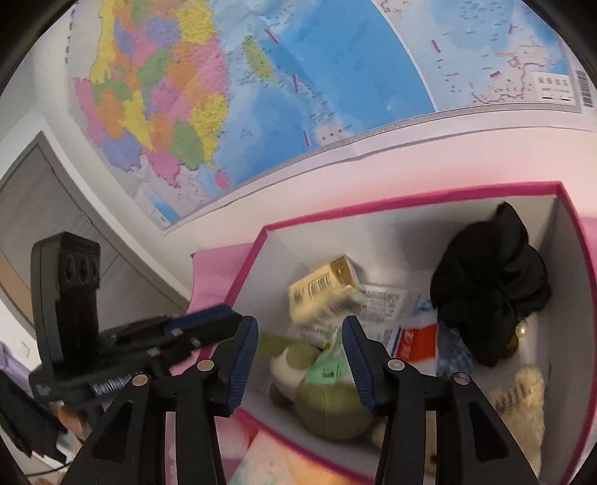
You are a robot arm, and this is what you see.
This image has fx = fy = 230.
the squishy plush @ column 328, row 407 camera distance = 133 mm
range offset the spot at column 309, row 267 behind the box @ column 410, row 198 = 137 mm
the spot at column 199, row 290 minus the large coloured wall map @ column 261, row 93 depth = 337 mm
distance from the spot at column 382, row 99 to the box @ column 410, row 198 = 76 mm
